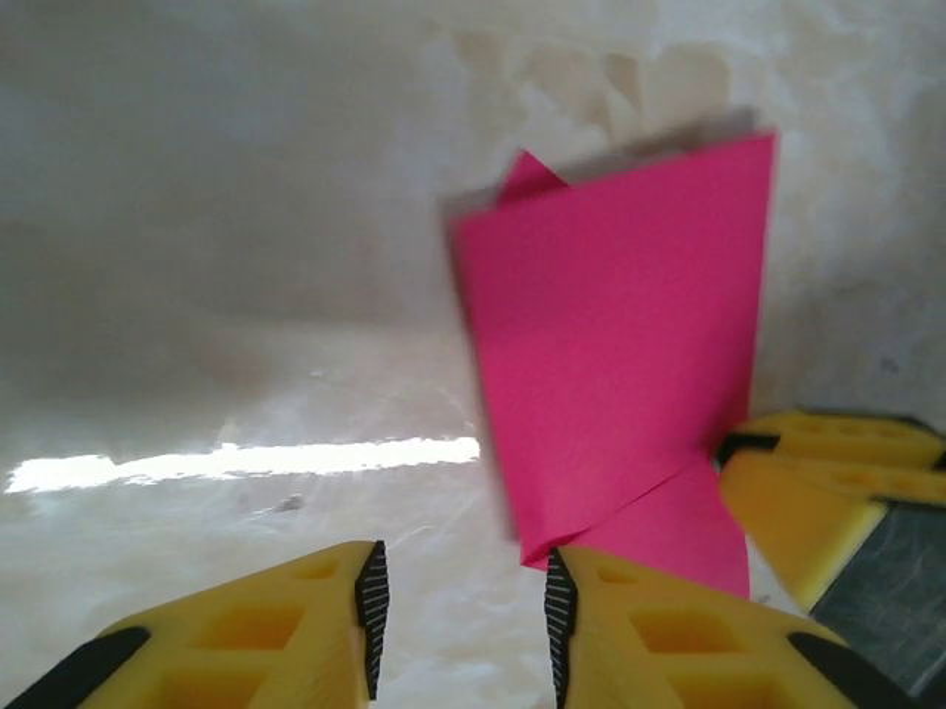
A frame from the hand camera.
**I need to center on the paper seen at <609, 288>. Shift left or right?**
right

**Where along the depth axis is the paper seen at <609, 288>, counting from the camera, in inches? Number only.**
5.8

